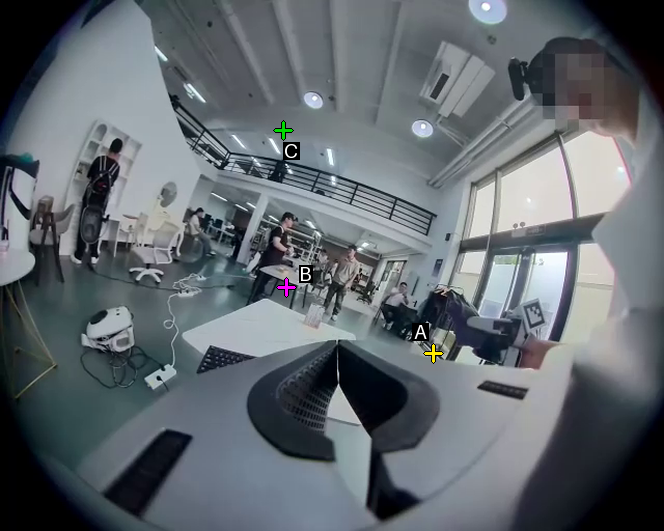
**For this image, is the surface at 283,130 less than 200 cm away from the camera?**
Nope

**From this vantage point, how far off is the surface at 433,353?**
Approximately 274 cm

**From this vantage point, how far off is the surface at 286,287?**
Approximately 407 cm

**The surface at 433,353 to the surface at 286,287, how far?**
Approximately 384 cm

